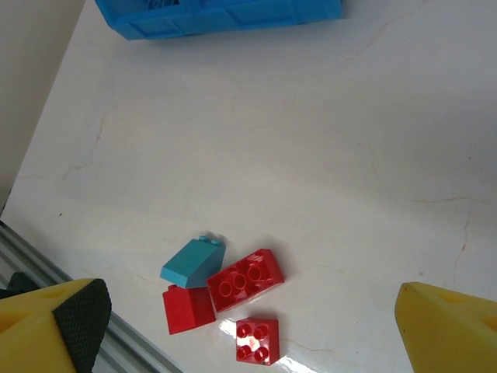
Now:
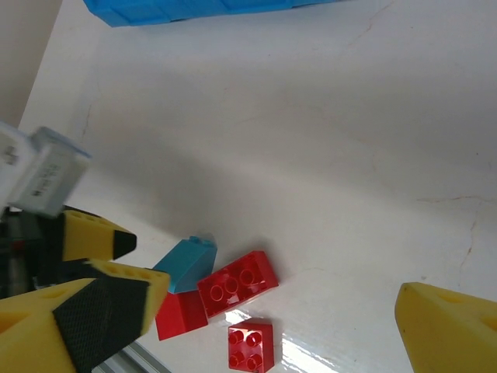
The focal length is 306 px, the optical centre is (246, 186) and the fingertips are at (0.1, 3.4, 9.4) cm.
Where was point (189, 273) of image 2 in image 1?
[199, 270]
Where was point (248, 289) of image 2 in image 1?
[255, 286]
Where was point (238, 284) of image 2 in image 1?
[246, 280]
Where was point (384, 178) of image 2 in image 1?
[383, 181]
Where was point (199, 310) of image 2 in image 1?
[208, 306]
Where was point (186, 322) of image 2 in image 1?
[196, 317]
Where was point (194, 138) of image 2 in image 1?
[204, 146]
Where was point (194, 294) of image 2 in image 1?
[204, 290]
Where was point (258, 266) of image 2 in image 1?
[266, 264]
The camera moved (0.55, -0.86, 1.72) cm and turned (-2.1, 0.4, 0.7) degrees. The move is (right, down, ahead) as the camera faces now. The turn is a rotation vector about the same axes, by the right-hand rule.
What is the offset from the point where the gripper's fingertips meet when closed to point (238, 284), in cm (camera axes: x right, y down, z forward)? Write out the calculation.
Match in image 1: (246, 280)
Lens distortion: small
Corrected for the turn = (246, 280) rotated by (2.1, -0.4, -0.7) degrees = (245, 268)
Disparity in y = 268 - 284 = -16 px
Pixels from centre = 268 - 186 = 82 px
Depth = (focal length * move down - pixels from centre * move ahead) / disparity = (306 * (-0.86) - 82 * 1.72) / (-16) = (-263.16 - 141.04) / (-16) = -404.2 / (-16) = 25.3 cm
Right of the camera = (x - centre x) * depth / focal length = (238 - 246) * 25.3 / 306 = -0.7 cm
Down from the camera = (y - centre y) * depth / focal length = (284 - 186) * 25.3 / 306 = 8.1 cm
Offset = (right, down, depth) - fingertips = (-0.7, 8.1, 25.3) - (0.1, 3.4, 9.4) = (-0.8, 4.7, 15.9) cm
If I closed now, would that point be between the fingertips? no
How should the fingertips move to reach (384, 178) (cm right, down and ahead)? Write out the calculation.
Match in image 1: (383, 181)
Lens distortion: small
Corrected for the turn = (383, 181) rotated by (2.1, -0.4, -0.7) degrees = (380, 168)
Disparity in y = 168 - 178 = -10 px
Pixels from centre = 168 - 186 = -18 px
Depth = (focal length * move down - pixels from centre * move ahead) / disparity = (306 * (-0.86) - (-18) * 1.72) / (-10) = (-263.16 - (-30.96)) / (-10) = -232.2 / (-10) = 23.2 cm
Right of the camera = (x - centre x) * depth / focal length = (384 - 246) * 23.2 / 306 = 10.5 cm
Down from the camera = (y - centre y) * depth / focal length = (178 - 186) * 23.2 / 306 = -0.6 cm
Offset = (right, down, depth) - fingertips = (10.5, -0.6, 23.2) - (0.1, 3.4, 9.4) = (10.4, -4.0, 13.8) cm
If I closed now, would that point be between the fingertips? no
